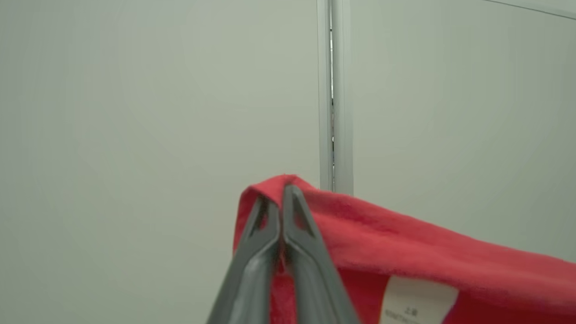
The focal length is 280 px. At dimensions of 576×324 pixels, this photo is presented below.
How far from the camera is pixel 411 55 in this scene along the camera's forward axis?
663 mm

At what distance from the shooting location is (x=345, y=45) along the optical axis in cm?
62.2

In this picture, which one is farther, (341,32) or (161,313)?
(341,32)

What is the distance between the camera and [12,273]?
1.437 feet

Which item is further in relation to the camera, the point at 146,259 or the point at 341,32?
the point at 341,32

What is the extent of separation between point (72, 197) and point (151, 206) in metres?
0.128

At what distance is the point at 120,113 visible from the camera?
501 mm

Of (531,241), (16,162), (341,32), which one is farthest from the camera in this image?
(531,241)

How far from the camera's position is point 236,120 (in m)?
0.556

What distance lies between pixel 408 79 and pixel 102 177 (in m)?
0.662

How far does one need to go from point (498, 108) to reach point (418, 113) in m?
0.244

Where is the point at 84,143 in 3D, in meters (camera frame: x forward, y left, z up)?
(0.482, 0.352, 0.033)

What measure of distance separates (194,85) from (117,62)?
138 mm

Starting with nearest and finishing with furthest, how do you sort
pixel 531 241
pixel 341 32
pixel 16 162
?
pixel 16 162
pixel 341 32
pixel 531 241

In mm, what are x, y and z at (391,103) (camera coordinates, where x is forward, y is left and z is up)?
(641, -232, 131)

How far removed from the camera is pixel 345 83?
0.617 meters

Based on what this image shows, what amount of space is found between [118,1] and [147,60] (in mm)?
118

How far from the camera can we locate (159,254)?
0.502 meters

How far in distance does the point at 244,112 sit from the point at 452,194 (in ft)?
1.683

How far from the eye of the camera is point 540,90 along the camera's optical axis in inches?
30.06

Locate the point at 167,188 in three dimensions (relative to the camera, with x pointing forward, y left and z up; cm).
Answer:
(51.4, 22.1, -4.9)

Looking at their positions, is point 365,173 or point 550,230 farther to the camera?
point 550,230

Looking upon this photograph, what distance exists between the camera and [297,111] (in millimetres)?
592
